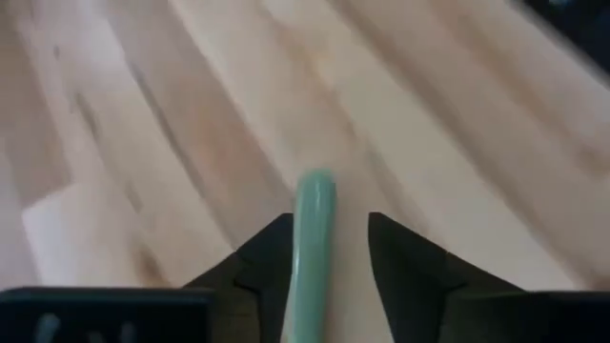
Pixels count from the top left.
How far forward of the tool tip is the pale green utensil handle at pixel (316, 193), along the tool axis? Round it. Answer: 0.02 meters
